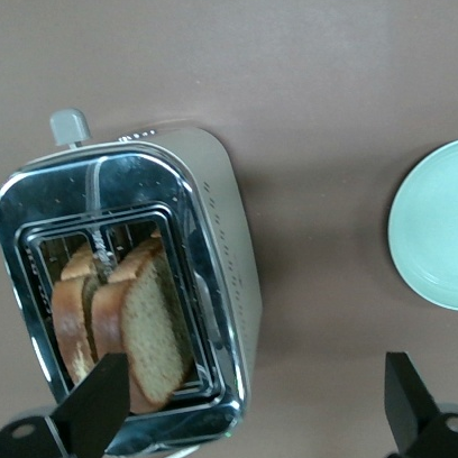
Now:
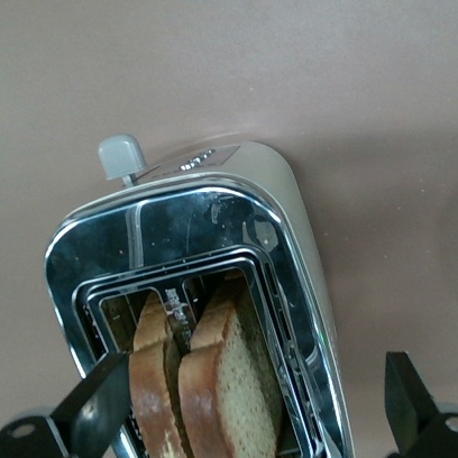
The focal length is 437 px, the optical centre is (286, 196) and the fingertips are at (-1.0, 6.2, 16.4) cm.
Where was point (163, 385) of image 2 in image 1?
[79, 306]
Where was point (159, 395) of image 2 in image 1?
[75, 313]
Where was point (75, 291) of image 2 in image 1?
[18, 231]
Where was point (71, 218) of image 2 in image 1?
[18, 170]
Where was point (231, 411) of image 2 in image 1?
[136, 333]
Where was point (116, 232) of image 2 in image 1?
[53, 184]
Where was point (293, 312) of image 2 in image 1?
[196, 260]
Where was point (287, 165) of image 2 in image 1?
[224, 150]
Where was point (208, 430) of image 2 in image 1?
[112, 343]
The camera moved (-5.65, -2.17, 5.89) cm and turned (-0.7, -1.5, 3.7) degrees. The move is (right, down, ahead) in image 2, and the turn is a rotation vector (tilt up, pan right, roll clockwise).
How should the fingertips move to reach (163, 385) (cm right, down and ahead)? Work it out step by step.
Same point in image 1: (79, 306)
Lens distortion: small
Corrected for the turn = (79, 306) rotated by (0.7, 1.5, -3.7) degrees = (101, 312)
Disparity in y = 312 - 385 = -73 px
Pixels from centre = 312 - 196 = 116 px
Depth = (focal length × move down - pixels from centre × move ahead) / disparity = (437 × (-2.17) - 116 × 5.89) / (-73) = (-948.29 - 683.24) / (-73) = -1631.53 / (-73) = 22.3 cm
Right of the camera = (x - centre x) × depth / focal length = (163 - 286) × 22.3 / 437 = -6.3 cm
Down from the camera = (y - centre y) × depth / focal length = (385 - 196) × 22.3 / 437 = 9.6 cm
Offset = (right, down, depth) - fingertips = (-6.3, 9.6, 22.3) - (-1.0, 6.2, 16.4) = (-5.3, 3.4, 5.9) cm
Would closing now pinch that exact spot? no
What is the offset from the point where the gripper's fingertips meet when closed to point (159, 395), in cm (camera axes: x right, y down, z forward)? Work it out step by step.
Same point in image 1: (75, 313)
Lens distortion: small
Corrected for the turn = (75, 313) rotated by (0.7, 1.5, -3.7) degrees = (97, 319)
Disparity in y = 319 - 395 = -76 px
Pixels from centre = 319 - 196 = 123 px
Depth = (focal length × move down - pixels from centre × move ahead) / disparity = (437 × (-2.17) - 123 × 5.89) / (-76) = (-948.29 - 724.47) / (-76) = -1672.76 / (-76) = 22.0 cm
Right of the camera = (x - centre x) × depth / focal length = (159 - 286) × 22.0 / 437 = -6.4 cm
Down from the camera = (y - centre y) × depth / focal length = (395 - 196) × 22.0 / 437 = 10.0 cm
Offset = (right, down, depth) - fingertips = (-6.4, 10.0, 22.0) - (-1.0, 6.2, 16.4) = (-5.4, 3.8, 5.6) cm
Would closing now pinch that exact spot? no
